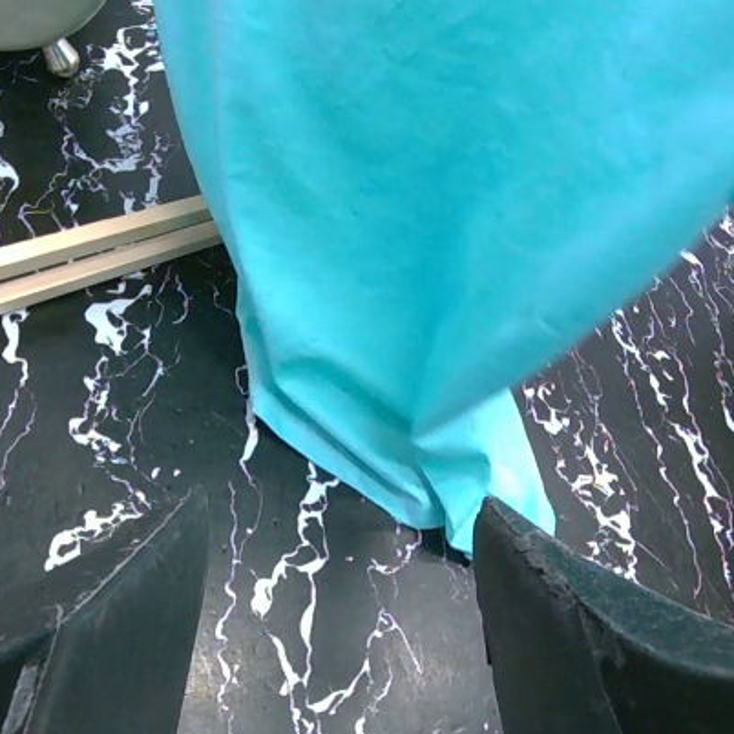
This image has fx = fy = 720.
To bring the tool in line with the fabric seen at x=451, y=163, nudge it right.
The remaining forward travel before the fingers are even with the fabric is 18.1 cm.
